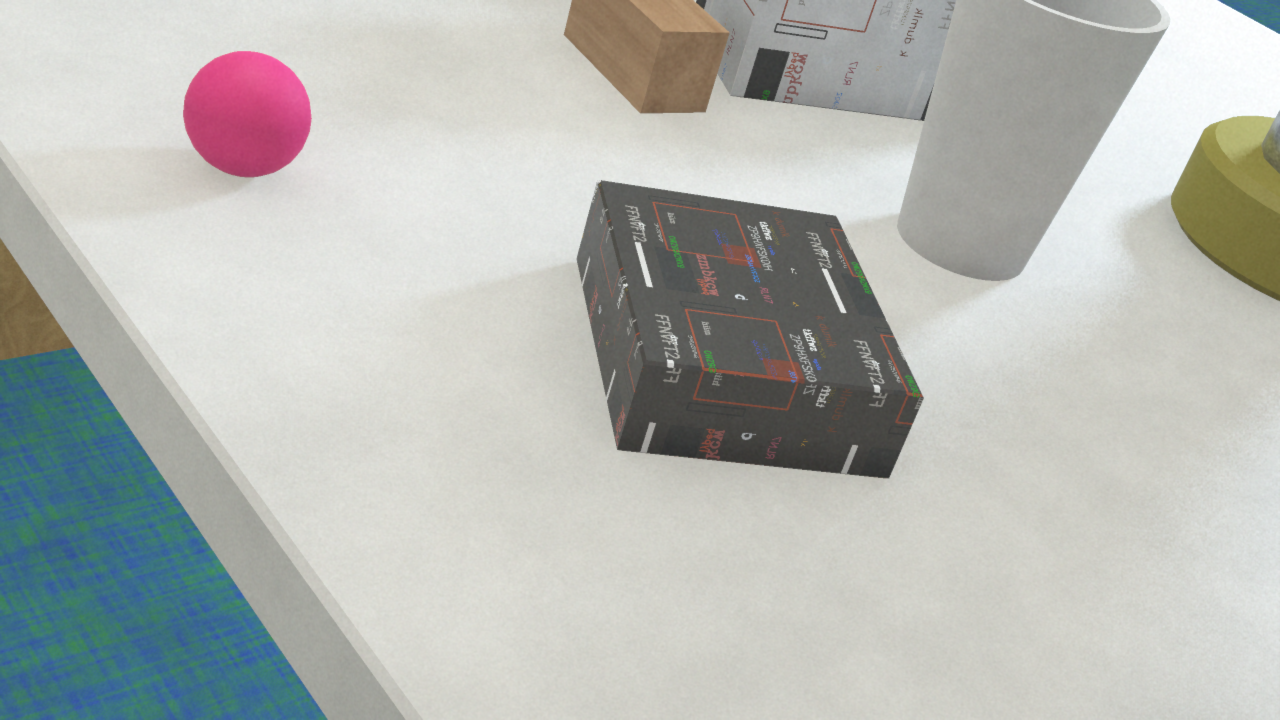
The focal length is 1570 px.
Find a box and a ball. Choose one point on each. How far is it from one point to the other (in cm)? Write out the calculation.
Box: pixel (740, 334), depth ≈ 40.8 cm
Ball: pixel (247, 114), depth ≈ 44.2 cm
Offset in the image plane ≈ 15.0 cm
Depth offset = 44.2 - 40.8 = 3.4 cm
Straight-line distance = √(offset in the image plane² + depth offset²) = √(15.0² + 3.4²) = 15.4 cm
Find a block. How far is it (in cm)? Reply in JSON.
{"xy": [651, 50], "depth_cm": 56.1}
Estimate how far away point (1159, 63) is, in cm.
76.7
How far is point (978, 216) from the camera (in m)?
0.52
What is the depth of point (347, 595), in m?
0.34
